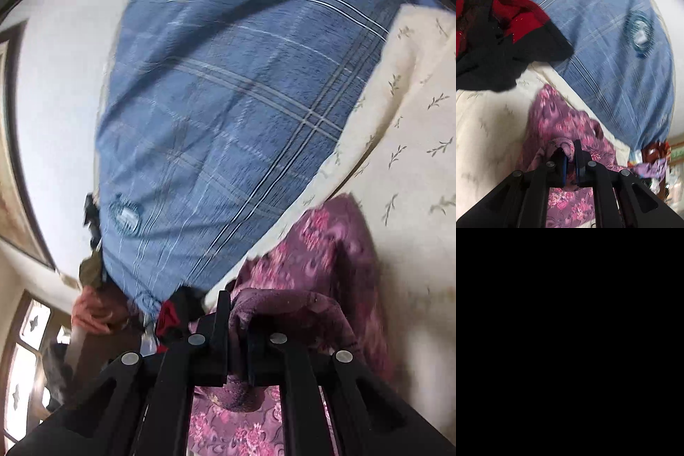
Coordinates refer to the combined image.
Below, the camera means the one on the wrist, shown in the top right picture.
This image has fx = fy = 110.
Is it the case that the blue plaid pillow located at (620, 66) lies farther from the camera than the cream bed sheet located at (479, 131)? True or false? true
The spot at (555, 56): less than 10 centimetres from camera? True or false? false
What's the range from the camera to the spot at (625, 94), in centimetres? 32.1 centimetres
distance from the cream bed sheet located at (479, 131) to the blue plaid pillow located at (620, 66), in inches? 13.4 inches
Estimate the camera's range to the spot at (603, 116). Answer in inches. 14.5 inches
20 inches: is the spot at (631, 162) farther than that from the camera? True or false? true
